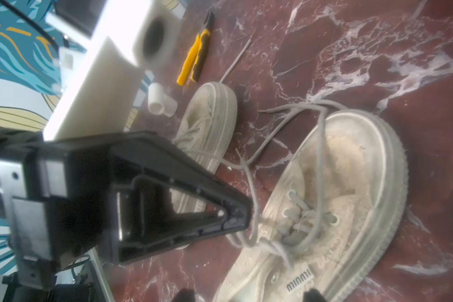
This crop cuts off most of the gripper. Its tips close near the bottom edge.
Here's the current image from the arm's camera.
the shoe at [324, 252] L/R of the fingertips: right
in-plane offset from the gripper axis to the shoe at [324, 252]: right: 5.8 cm; down: 3.5 cm
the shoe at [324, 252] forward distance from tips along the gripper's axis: 6.1 cm
